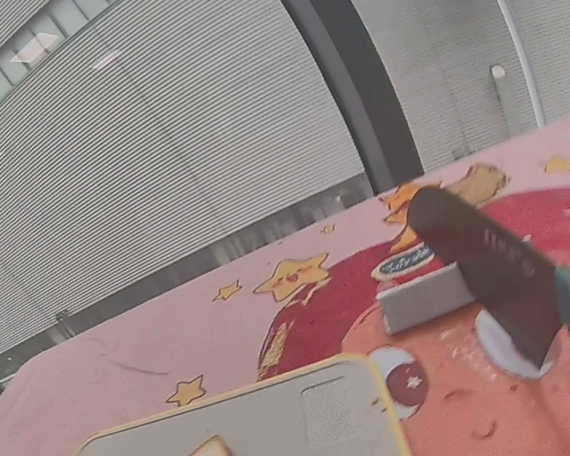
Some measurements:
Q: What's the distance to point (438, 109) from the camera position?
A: ~87.9 cm.
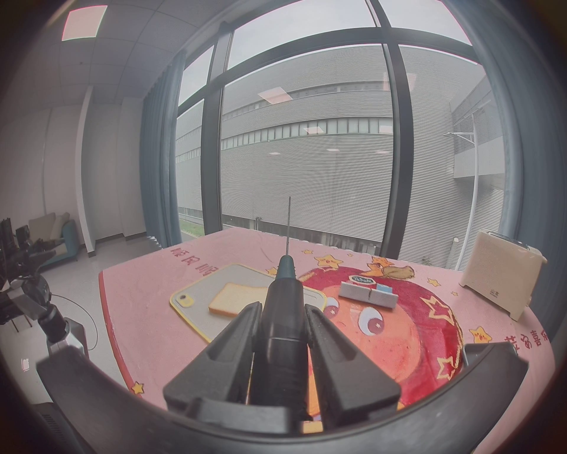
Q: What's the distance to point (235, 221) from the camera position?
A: ~142.3 cm.
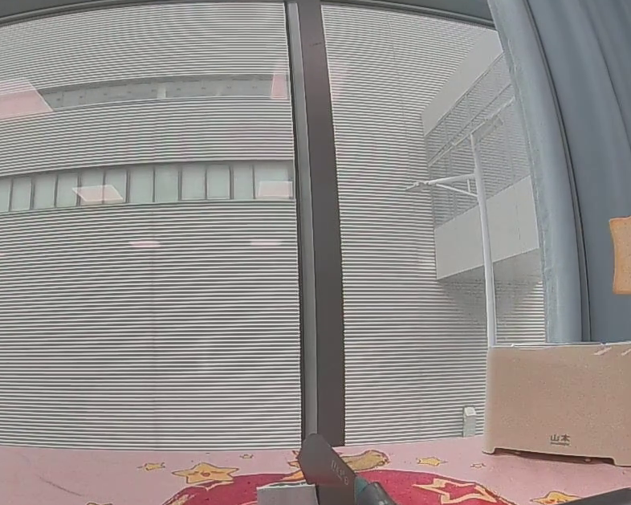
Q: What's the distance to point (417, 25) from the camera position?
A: ~132.5 cm.
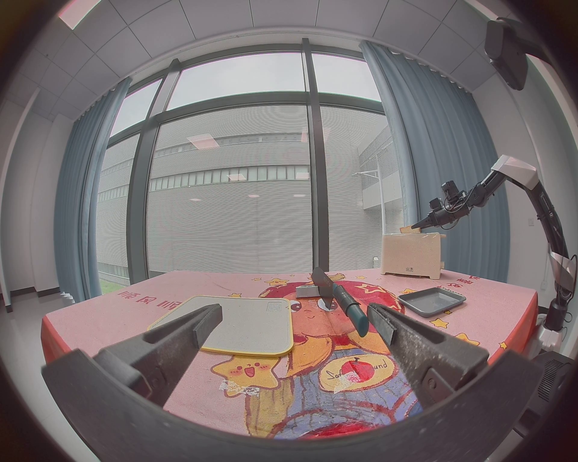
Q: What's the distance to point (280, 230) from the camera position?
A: ~109.6 cm.
